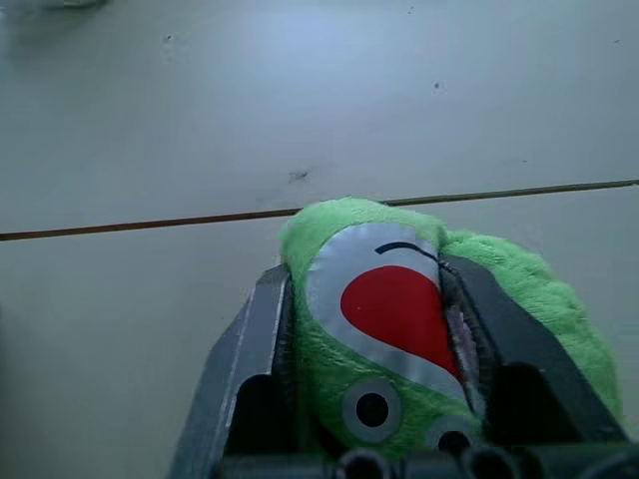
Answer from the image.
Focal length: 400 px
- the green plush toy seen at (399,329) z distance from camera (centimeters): 8
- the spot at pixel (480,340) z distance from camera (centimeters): 7
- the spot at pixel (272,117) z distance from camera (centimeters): 16
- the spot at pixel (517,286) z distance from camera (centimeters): 9
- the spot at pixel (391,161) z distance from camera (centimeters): 15
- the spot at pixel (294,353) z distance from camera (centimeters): 8
